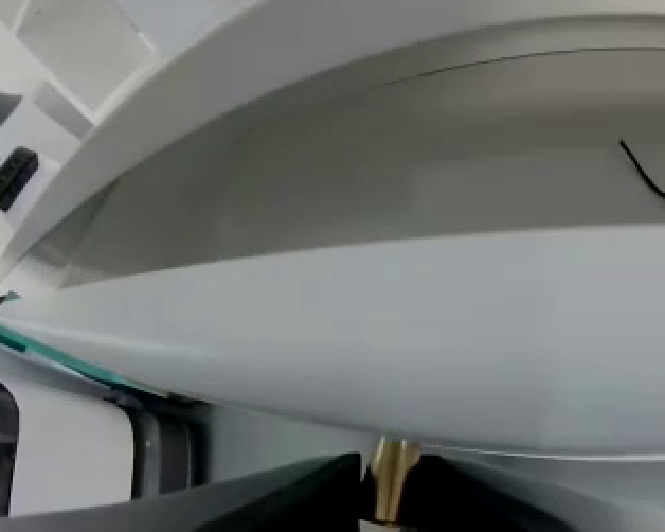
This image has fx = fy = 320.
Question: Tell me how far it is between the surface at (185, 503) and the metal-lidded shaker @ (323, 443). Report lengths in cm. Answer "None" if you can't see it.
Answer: None

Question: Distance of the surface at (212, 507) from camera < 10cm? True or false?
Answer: True.

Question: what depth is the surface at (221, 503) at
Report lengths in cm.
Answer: 6.6cm.

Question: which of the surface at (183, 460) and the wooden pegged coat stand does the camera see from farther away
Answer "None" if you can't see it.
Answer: None

